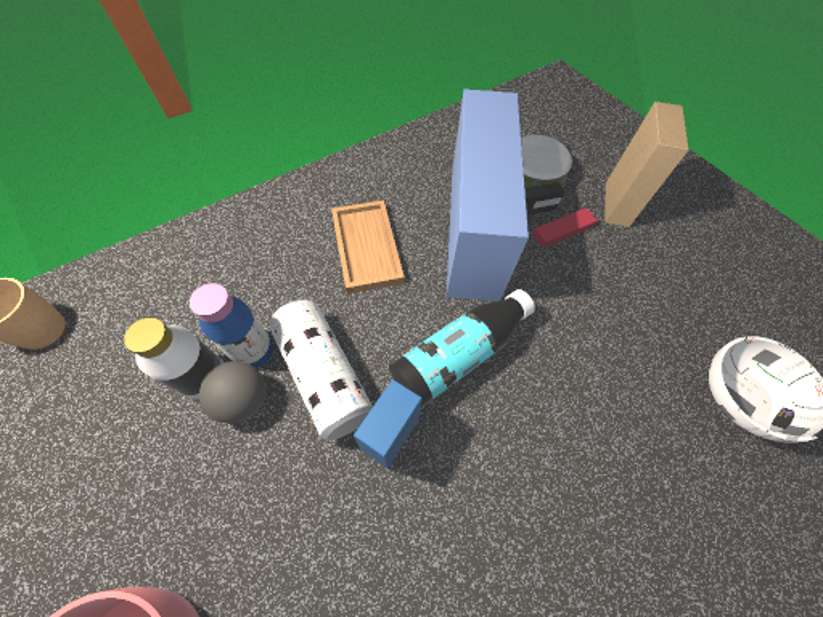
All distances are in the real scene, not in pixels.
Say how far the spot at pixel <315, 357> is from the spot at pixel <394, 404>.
About 0.092m.
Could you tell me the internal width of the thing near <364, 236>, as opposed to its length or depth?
About 0.056m.
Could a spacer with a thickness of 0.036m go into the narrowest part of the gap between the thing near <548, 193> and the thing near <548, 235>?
Nope.
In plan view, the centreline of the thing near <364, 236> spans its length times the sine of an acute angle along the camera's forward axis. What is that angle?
About 77°.
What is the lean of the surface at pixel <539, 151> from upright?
About 90°.
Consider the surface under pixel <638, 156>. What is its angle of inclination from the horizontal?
About 90°.
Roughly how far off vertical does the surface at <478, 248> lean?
About 0°.
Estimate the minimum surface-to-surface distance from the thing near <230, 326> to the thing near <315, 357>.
About 0.006m.
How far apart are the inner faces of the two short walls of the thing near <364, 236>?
About 0.109m.
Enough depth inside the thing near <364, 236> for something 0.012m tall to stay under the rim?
Nope.
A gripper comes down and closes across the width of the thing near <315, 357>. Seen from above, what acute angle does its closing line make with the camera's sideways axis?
About 33°.
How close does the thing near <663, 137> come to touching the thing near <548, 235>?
About 0.018m.
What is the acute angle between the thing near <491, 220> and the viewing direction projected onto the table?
About 2°.
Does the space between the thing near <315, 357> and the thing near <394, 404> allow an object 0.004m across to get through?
Yep.
